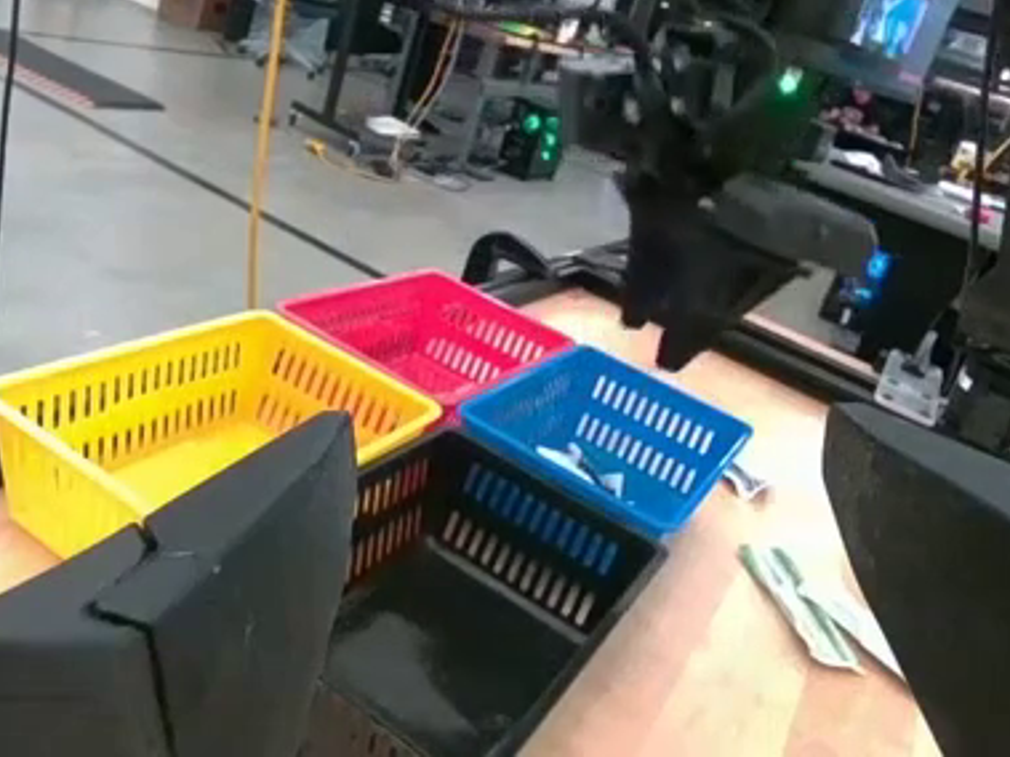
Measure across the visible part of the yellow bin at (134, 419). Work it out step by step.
True span ≈ 15.3 cm
Edges: (4, 475), (373, 369)
Span in pixels = √((373 - 4)² + (475 - 369)²) = 384 px
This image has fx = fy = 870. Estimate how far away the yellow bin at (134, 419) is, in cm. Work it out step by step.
Distance from the camera = focal length · true span / span in pixels = 870 · 15.3 / 384 = 34.7 cm
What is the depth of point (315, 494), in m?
0.089
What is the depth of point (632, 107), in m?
0.351
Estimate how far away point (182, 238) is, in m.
2.541
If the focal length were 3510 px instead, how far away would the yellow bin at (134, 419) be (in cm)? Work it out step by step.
Distance from the camera = focal length · true span / span in pixels = 3510 · 15.3 / 384 = 139.9 cm
